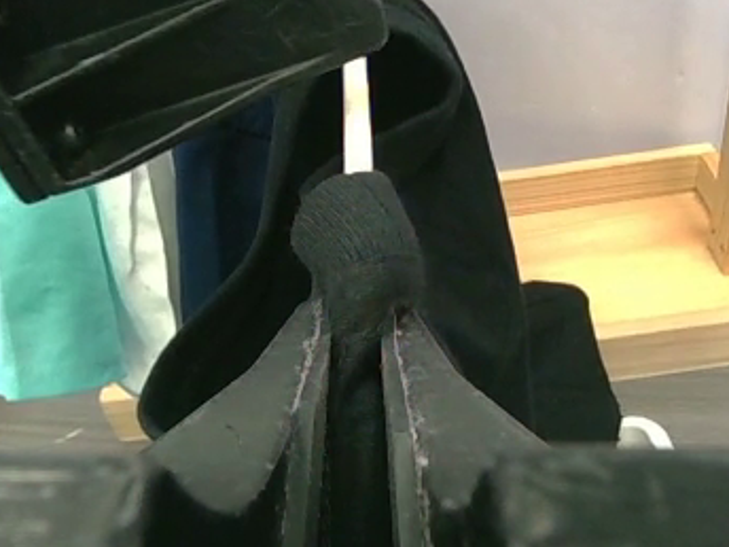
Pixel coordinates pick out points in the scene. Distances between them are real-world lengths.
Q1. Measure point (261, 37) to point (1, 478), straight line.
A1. 6.0 inches

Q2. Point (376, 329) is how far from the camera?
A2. 5.1 inches

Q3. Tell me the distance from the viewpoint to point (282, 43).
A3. 7.0 inches

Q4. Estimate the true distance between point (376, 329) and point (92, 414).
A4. 26.4 inches

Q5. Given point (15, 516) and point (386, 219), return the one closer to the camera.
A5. point (15, 516)

